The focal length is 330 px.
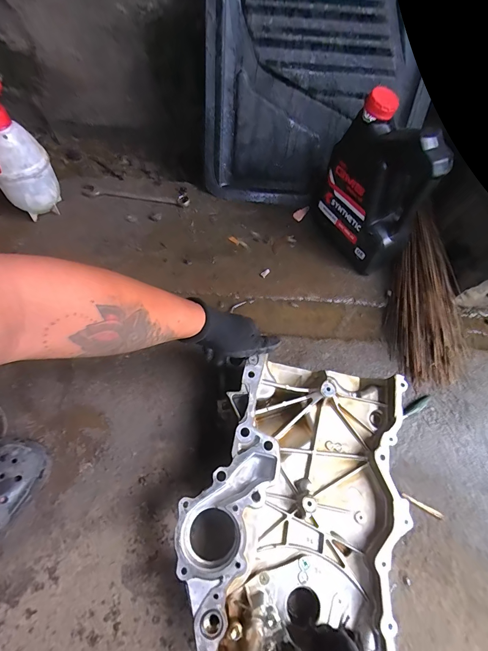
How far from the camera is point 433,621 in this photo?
43.5 cm

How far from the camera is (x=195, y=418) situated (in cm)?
54.6

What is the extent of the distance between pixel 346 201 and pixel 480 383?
17.01 inches

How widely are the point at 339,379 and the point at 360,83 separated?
2.031 feet

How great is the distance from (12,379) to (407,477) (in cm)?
65.8

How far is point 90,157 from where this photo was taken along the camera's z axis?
3.216ft

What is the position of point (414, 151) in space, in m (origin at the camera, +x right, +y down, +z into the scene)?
(0.291, -0.298, 0.571)

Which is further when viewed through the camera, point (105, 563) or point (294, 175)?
point (294, 175)

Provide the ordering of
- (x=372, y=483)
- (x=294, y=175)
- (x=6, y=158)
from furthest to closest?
(x=294, y=175)
(x=6, y=158)
(x=372, y=483)

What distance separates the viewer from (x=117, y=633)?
40.7cm

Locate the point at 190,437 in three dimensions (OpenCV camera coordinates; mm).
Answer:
(-85, 180, 534)

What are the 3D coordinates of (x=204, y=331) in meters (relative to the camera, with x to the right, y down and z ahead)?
(-0.047, 0.007, 0.399)

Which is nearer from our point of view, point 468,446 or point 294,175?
point 468,446

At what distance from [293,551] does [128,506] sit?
0.778 feet

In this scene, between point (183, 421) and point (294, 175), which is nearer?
point (183, 421)

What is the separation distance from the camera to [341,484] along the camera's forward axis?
0.473 m

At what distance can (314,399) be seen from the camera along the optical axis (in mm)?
517

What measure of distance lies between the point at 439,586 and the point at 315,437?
249 mm

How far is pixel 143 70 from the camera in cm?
88.1

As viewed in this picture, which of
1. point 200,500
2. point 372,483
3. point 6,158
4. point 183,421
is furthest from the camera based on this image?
point 6,158

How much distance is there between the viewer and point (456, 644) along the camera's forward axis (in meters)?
0.423

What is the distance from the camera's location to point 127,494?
489 mm

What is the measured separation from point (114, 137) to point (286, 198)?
23.44 inches
